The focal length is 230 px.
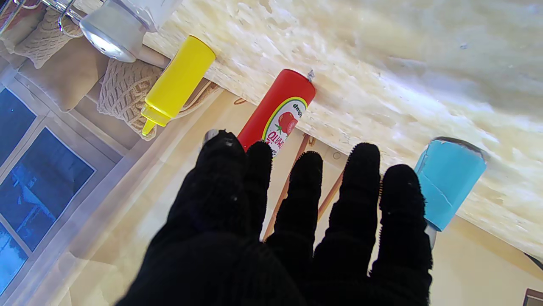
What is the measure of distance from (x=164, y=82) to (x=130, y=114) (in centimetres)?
30.9

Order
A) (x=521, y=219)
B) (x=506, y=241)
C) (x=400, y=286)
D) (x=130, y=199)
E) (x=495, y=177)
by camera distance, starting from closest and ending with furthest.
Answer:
1. (x=400, y=286)
2. (x=495, y=177)
3. (x=521, y=219)
4. (x=506, y=241)
5. (x=130, y=199)

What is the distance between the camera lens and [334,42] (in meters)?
0.162

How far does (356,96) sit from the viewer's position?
0.699 ft

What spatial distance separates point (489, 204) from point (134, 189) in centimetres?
58.7

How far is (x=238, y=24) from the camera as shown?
0.218 meters

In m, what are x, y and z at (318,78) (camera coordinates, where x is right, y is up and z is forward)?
(0.048, 0.075, 0.222)

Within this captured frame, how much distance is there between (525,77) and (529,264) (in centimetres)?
42.1

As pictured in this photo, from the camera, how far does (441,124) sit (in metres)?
0.175

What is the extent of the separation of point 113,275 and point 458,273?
0.616 m

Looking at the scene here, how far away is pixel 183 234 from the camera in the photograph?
6.2 centimetres

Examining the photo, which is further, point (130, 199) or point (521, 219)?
point (130, 199)

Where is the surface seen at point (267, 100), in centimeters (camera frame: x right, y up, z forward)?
(-0.2, 5.9, 24.3)

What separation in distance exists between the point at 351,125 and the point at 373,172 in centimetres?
17.6

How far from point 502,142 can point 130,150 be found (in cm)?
59.8

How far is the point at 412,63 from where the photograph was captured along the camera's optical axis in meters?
0.138

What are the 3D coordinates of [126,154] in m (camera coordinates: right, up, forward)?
(-0.324, 0.006, 0.524)

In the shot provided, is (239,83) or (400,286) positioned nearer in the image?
(400,286)

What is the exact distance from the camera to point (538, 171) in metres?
0.157

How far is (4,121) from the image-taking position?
0.610 meters

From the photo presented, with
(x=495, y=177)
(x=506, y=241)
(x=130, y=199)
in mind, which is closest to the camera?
(x=495, y=177)

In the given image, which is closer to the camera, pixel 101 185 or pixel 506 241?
pixel 506 241

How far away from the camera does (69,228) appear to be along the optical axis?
0.487 meters
